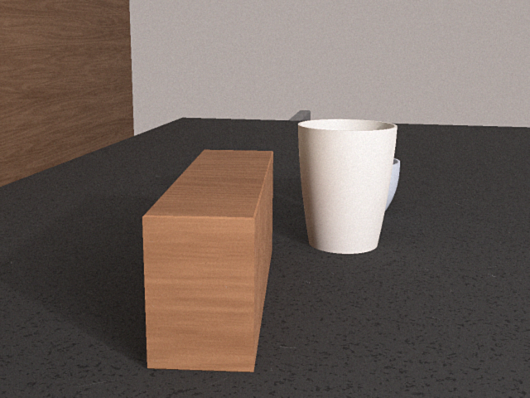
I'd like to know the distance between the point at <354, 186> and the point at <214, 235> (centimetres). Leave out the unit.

21

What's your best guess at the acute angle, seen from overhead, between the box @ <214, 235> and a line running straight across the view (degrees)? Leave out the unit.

87

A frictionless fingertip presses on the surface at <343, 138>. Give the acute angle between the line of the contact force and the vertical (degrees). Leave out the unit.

88

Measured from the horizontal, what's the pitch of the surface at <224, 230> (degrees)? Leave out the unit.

90

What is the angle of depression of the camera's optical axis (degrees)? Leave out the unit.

13

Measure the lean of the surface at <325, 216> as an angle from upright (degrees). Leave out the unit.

8

